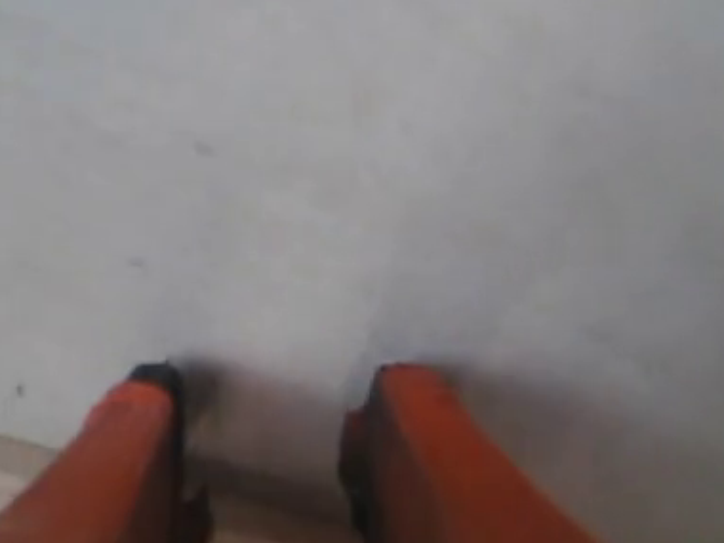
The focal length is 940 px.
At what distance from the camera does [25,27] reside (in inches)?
4.28

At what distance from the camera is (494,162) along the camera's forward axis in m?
0.119

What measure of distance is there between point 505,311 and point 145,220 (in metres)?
0.049

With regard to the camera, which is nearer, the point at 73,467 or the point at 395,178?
the point at 73,467

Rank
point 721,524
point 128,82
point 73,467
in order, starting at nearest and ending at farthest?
point 73,467, point 128,82, point 721,524

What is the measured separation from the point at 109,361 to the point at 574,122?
0.069 m

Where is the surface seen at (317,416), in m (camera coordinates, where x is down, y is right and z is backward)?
(0.020, -0.006, -0.133)

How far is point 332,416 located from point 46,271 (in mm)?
44

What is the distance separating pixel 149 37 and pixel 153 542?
5.7 cm

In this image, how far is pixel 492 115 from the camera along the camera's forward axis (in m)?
0.117

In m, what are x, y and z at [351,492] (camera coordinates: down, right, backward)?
(0.029, -0.002, -0.129)

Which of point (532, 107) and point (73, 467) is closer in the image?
point (73, 467)

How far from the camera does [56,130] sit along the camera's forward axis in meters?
0.114

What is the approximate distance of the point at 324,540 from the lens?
13.4cm

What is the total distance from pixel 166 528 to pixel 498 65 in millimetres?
66

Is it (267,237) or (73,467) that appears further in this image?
(267,237)

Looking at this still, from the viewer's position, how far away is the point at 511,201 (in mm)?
122

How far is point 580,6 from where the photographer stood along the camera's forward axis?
0.112 m

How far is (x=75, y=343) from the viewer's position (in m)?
0.127

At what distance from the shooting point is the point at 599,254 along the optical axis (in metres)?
0.125

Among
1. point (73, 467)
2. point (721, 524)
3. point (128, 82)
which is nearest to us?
point (73, 467)

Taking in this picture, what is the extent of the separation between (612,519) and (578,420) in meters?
0.018

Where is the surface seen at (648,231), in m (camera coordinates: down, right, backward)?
(-0.005, 0.037, -0.124)
